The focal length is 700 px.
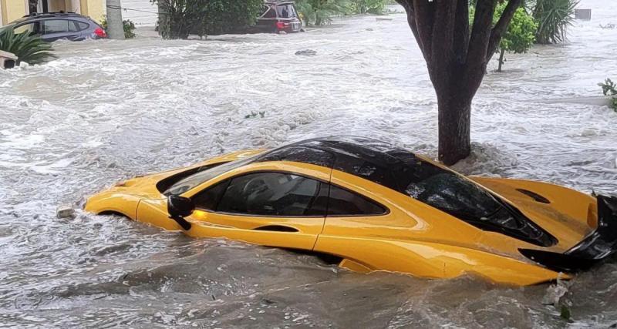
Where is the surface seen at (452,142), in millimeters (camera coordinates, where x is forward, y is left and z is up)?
(8930, -1834, 285)

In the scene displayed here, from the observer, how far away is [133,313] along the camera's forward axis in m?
4.28

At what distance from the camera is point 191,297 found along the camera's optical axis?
4.59 metres

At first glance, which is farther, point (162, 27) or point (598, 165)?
point (162, 27)

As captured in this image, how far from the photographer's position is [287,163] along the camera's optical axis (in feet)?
16.7

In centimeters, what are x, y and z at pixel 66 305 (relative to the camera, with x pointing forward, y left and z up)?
(452, 156, -91)

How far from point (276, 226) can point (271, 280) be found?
0.40 meters

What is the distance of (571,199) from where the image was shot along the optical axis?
533 centimetres

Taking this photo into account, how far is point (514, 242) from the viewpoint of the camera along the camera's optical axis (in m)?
4.31

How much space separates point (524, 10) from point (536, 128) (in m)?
8.33

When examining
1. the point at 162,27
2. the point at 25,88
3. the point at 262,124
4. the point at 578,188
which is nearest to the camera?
the point at 578,188

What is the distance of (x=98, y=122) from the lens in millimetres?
12906

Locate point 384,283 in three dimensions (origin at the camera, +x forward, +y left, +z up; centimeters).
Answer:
(435, -47, -74)

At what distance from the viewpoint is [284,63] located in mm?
20578

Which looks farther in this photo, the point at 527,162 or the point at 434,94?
the point at 434,94

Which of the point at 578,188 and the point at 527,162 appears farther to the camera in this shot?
the point at 527,162

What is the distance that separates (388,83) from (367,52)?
654cm

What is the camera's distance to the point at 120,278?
16.1 feet

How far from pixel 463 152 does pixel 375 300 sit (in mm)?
5080

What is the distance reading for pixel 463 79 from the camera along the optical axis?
8500mm

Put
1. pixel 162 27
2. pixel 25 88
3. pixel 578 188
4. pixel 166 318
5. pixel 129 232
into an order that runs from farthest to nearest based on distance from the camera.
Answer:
pixel 162 27, pixel 25 88, pixel 578 188, pixel 129 232, pixel 166 318

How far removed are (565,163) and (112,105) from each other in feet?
29.4

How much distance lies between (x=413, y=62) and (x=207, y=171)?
16.8 m
